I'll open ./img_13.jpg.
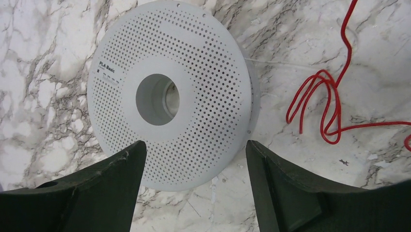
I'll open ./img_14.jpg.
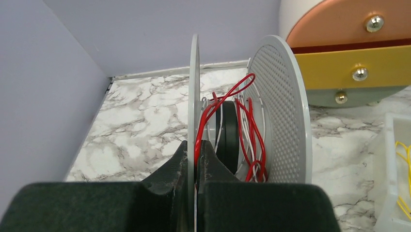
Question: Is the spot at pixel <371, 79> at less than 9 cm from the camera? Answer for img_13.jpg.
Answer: no

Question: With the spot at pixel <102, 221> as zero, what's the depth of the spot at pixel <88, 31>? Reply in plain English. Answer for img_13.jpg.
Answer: The difference in camera distance, the spot at pixel <88, 31> minus the spot at pixel <102, 221>, is 24.8 cm.

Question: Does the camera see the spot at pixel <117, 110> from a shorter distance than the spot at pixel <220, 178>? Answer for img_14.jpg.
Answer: no

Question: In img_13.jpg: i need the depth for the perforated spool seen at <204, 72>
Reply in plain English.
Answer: The distance between the camera and the perforated spool seen at <204, 72> comes out to 19.8 cm.

